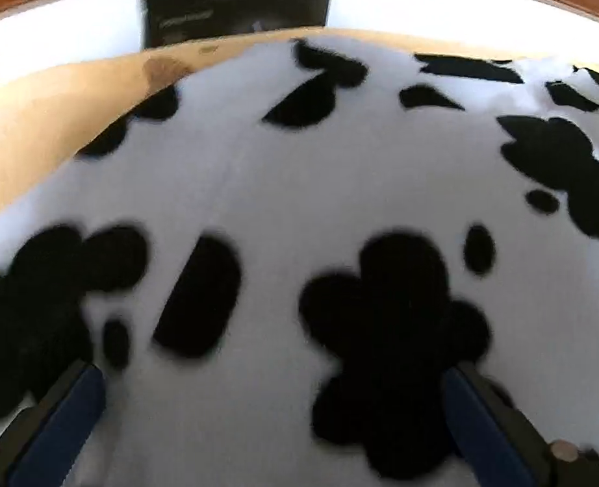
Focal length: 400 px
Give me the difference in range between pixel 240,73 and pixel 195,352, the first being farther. About 8.4 centimeters.
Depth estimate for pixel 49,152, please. About 19.7 centimeters.
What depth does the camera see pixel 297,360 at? About 11.2 centimeters.
